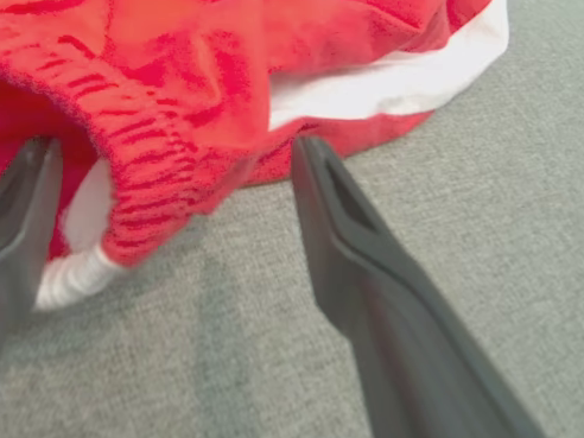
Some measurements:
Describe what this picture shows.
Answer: A red and white piece of fabric with a gathered edge lies on a grey textured surface, with dark gripper fingers in the foreground.
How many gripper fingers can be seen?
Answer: Two
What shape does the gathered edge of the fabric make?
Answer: It makes a curved, ruffled band.
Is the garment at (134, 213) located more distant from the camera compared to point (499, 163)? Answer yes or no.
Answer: no
